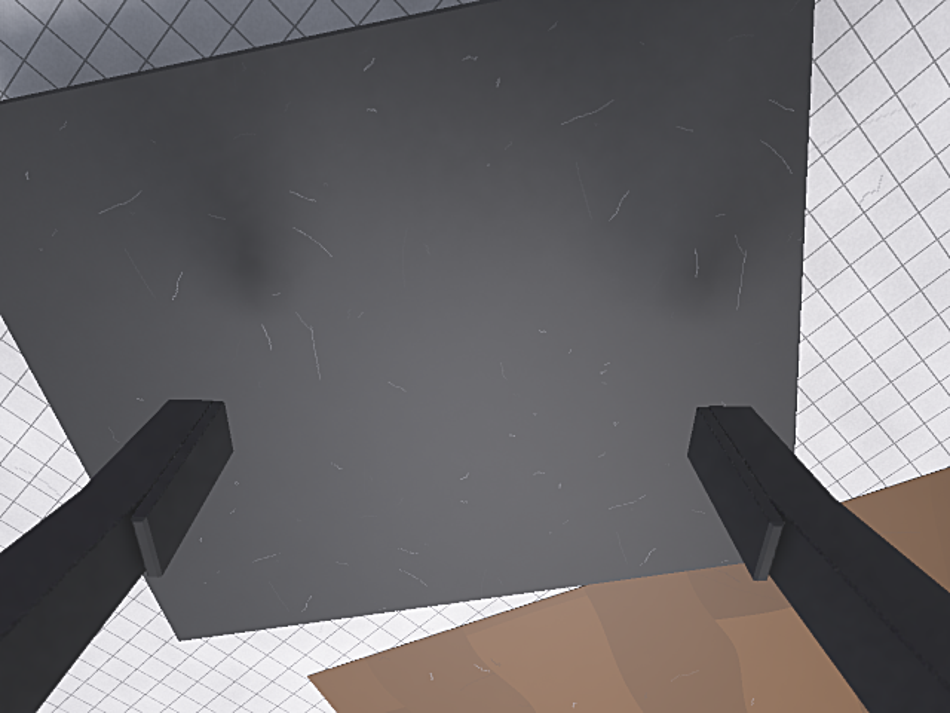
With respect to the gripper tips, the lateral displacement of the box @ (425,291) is 0.9 centimeters left.
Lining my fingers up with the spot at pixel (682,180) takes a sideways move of 4.7 centimeters right.
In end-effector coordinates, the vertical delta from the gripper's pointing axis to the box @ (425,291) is 1.6 centimeters up.
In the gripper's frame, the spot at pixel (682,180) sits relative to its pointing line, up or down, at 4.1 centimeters up.
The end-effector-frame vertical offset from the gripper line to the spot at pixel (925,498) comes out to 7.2 centimeters down.
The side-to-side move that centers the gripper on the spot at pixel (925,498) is 15.8 centimeters right.
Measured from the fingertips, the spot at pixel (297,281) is 5.4 centimeters away.
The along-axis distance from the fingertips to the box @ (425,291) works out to 3.3 centimeters.
